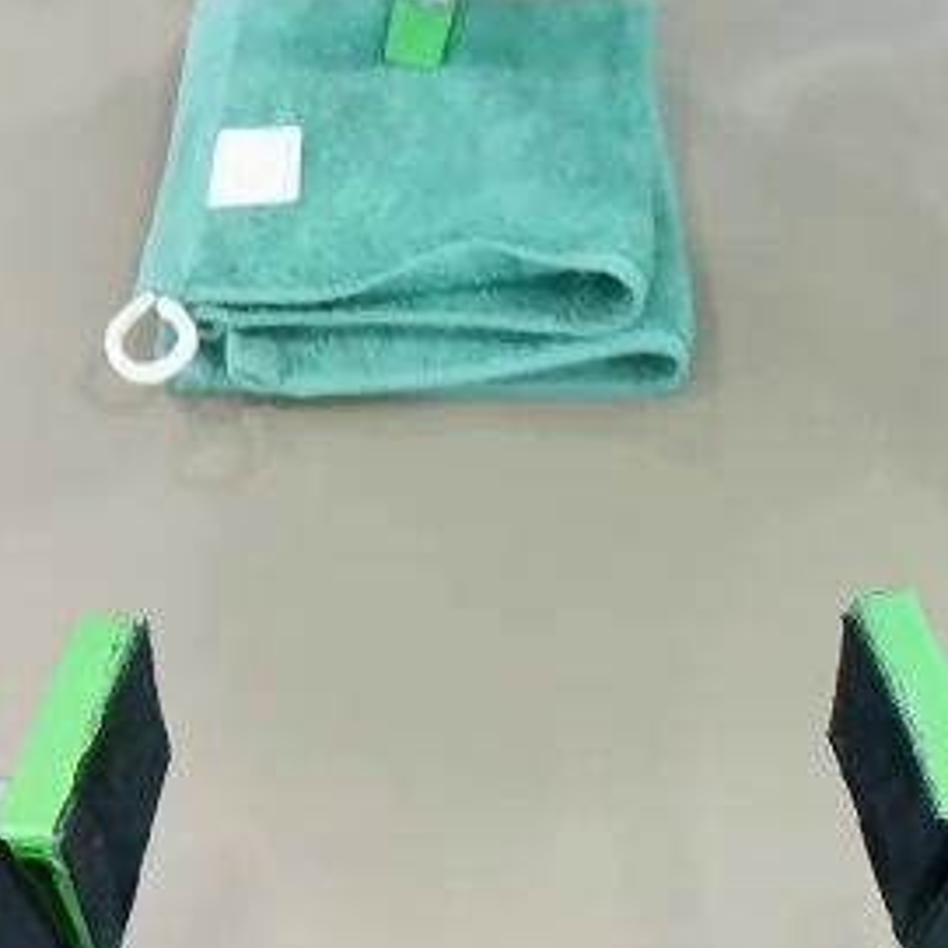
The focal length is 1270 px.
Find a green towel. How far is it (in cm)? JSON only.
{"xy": [480, 239], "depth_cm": 40.5}
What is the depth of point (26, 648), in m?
0.34
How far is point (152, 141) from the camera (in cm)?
46.9
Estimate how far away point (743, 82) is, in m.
0.51
